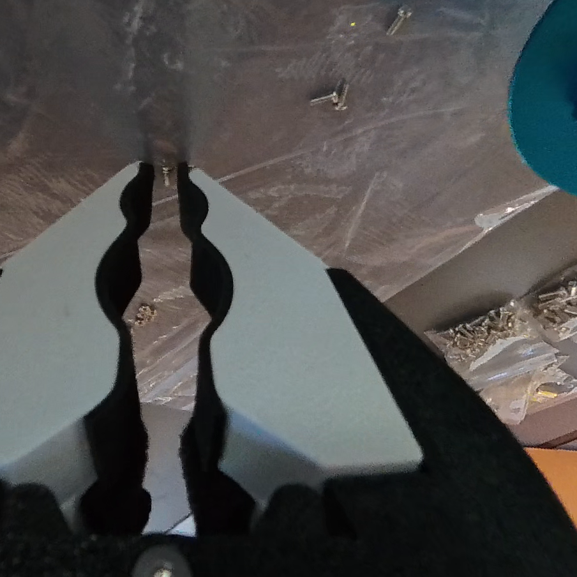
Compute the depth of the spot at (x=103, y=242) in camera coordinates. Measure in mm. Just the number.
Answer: 95
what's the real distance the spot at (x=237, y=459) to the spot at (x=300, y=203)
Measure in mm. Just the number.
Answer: 109
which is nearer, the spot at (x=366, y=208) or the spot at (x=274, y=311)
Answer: spot at (x=274, y=311)
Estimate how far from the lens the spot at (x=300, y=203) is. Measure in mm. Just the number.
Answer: 170
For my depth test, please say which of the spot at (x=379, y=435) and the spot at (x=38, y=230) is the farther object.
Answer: spot at (x=38, y=230)
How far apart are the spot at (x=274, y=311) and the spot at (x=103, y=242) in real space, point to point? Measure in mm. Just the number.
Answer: 36
